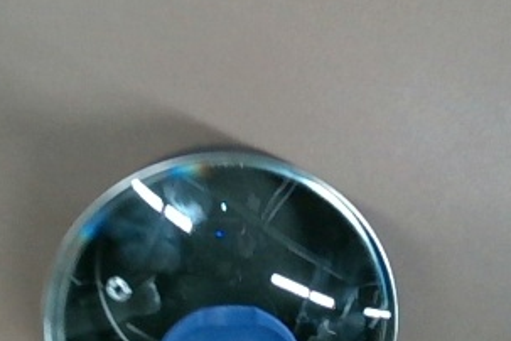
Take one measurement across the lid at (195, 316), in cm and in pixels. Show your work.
True size ≈ 17.3 cm
Edges: (46, 316), (395, 316)
Apparent size = 395 - 46 = 349 px
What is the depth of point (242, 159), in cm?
32.2
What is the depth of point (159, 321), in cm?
32.8
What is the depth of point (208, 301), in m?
0.344
